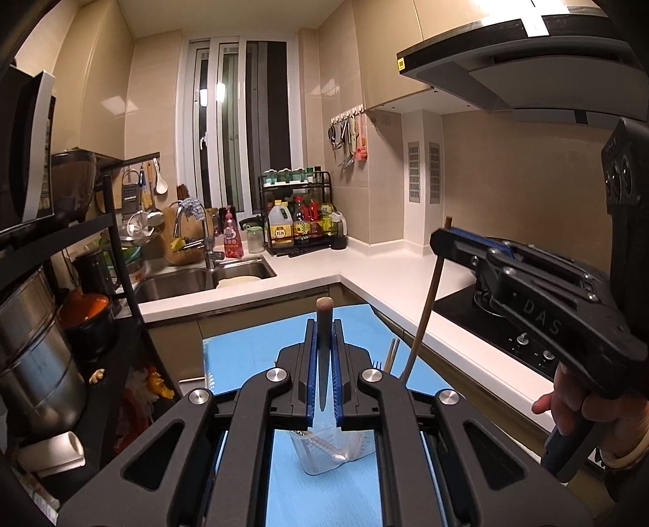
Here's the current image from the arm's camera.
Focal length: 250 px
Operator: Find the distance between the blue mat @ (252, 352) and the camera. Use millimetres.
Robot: 629mm
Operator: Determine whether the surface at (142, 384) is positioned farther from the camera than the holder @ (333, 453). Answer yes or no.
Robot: yes
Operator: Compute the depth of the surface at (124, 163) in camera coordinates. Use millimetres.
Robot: 938mm
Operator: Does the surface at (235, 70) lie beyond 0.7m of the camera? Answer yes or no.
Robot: yes
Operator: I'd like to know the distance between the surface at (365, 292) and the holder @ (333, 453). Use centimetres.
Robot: 58.8cm
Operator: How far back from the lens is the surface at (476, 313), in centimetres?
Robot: 63.1cm
